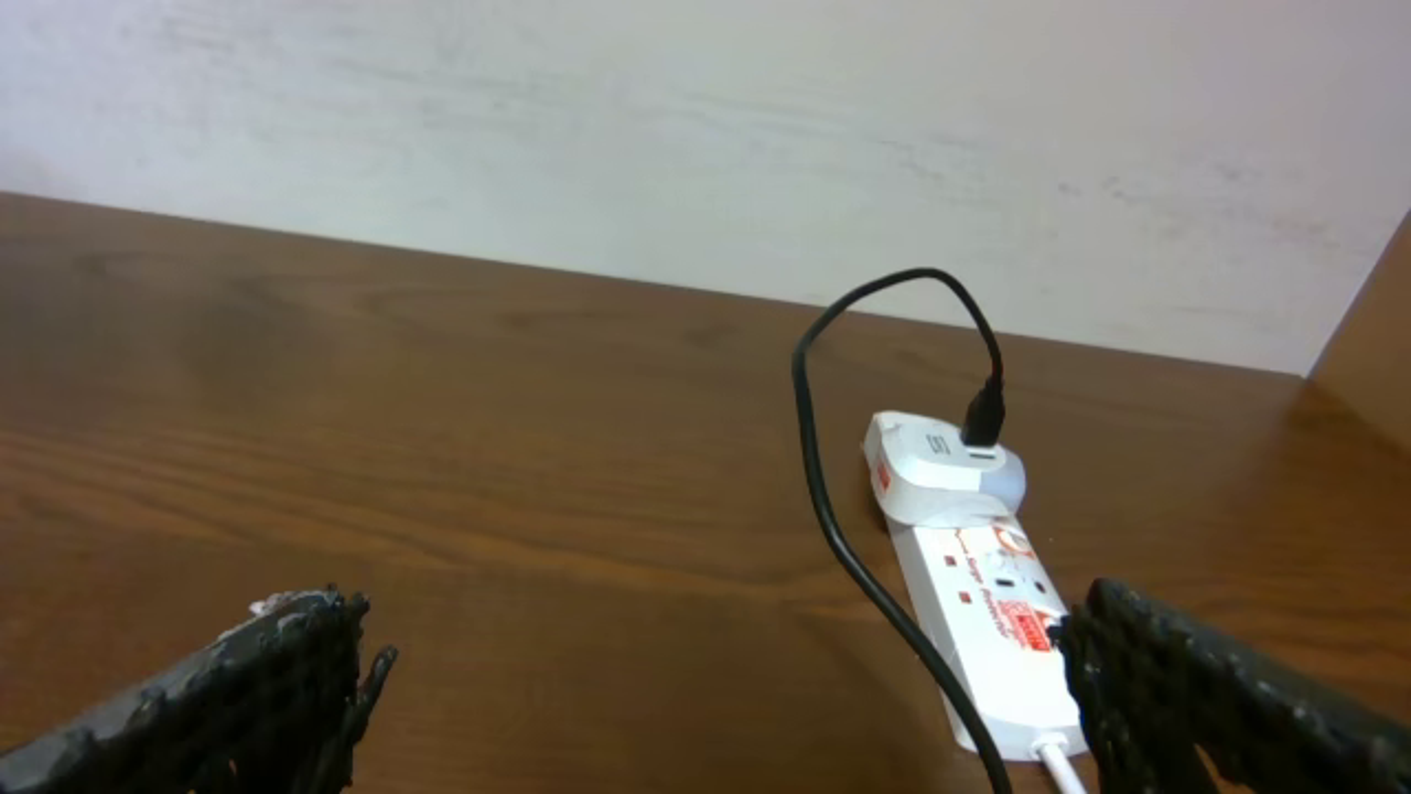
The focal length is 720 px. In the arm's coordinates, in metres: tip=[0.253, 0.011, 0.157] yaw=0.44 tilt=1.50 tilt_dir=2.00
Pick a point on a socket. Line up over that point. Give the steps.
Socket: at (986, 601)
Going straight down, the gripper lands: below the picture
Error right in the picture ~ 0.140 m
Error up in the picture ~ 0.163 m
Picture right, in the arm's axes = (cos(yaw), sin(yaw)) = (cos(0.44), sin(0.44)) = (0.905, 0.426)
Picture up, in the arm's axes = (-sin(yaw), cos(yaw)) = (-0.426, 0.905)
Move = error right * picture right + error up * picture up = 0.140 * (0.905, 0.426) + 0.163 * (-0.426, 0.905) = (0.057, 0.207) m
Target = tip + move = (0.253, 0.011) + (0.057, 0.207) = (0.310, 0.218) m
Distance to move = sqrt(0.057**2 + 0.207**2) = 0.215 m
Lined up before the move (within 0.02 m)? 0.215 >= 0.02, so no
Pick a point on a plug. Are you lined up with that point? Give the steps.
Plug: at (986, 413)
Going straight down, the gripper lands: below the picture
Error right in the picture ~ 0.146 m
Error up in the picture ~ 0.231 m
Picture right, in the arm's axes = (cos(yaw), sin(yaw)) = (cos(0.44), sin(0.44)) = (0.905, 0.426)
Picture up, in the arm's axes = (-sin(yaw), cos(yaw)) = (-0.426, 0.905)
Move = error right * picture right + error up * picture up = 0.146 * (0.905, 0.426) + 0.231 * (-0.426, 0.905) = (0.034, 0.271) m
Target = tip + move = (0.253, 0.011) + (0.034, 0.271) = (0.287, 0.282) m
Distance to move = sqrt(0.034**2 + 0.271**2) = 0.273 m
Lined up (within 0.02 m)? 0.273 >= 0.02, so no
